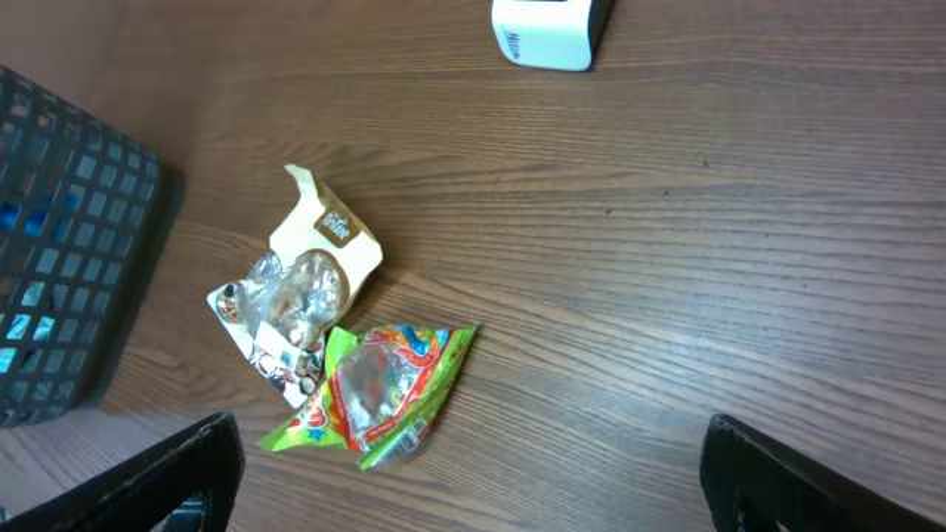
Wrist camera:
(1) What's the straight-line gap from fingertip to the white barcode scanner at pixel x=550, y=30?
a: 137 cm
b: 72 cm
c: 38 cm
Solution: c
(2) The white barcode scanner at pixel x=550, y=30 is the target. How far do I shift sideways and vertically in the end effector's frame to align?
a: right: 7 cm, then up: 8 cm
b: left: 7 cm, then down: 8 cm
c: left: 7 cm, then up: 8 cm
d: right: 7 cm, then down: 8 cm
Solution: a
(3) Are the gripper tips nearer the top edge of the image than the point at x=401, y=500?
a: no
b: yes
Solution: b
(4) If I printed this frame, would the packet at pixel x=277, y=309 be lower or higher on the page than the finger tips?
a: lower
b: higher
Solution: b
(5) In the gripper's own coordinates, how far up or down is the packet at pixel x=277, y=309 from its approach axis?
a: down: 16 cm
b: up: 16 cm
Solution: a
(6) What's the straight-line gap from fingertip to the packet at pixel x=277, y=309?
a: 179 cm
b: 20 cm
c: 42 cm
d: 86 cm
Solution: c
